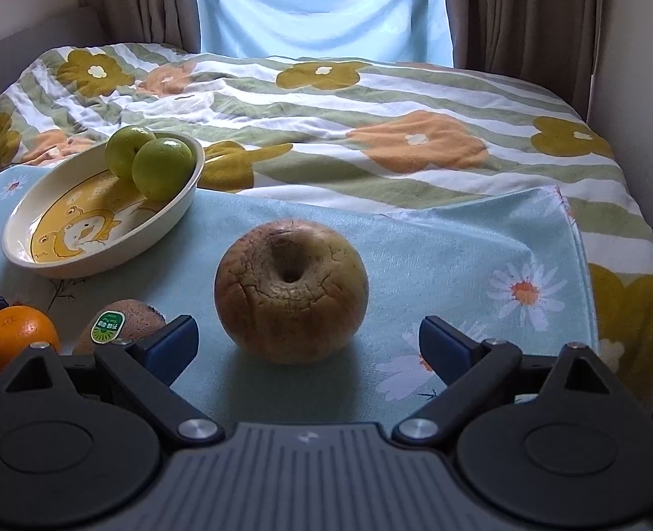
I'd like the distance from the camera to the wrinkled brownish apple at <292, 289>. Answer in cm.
Roughly 15.8 cm

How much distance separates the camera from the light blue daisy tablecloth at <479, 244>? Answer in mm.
Roughly 247 mm

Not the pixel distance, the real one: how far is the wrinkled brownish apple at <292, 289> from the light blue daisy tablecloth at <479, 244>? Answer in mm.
Roughly 151 mm

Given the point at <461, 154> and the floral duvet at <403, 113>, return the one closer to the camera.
The point at <461, 154>

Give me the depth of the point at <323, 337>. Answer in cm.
Roughly 16.0 cm

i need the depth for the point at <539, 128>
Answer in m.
Roughly 0.740 m

